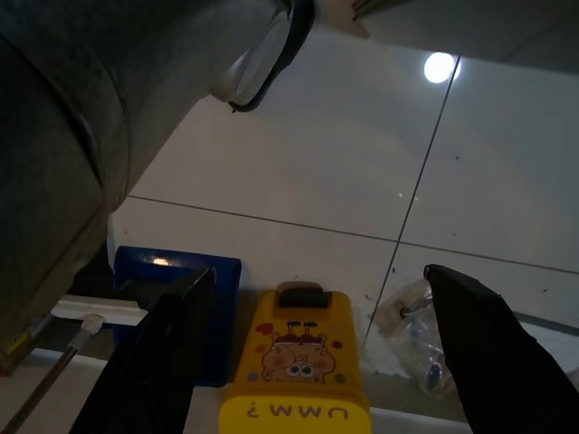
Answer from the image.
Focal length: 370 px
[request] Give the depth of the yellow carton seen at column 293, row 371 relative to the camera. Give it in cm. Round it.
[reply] The yellow carton seen at column 293, row 371 sits about 58 centimeters away.
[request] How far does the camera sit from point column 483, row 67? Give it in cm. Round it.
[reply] About 58 centimeters.
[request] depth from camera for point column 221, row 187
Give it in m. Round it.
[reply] 0.70 meters.
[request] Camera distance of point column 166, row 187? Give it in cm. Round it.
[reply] 71 centimeters or so.
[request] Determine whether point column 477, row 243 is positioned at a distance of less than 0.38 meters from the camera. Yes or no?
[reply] No
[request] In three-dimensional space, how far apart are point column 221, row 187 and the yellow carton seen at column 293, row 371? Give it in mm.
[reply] That's roughly 354 millimeters.
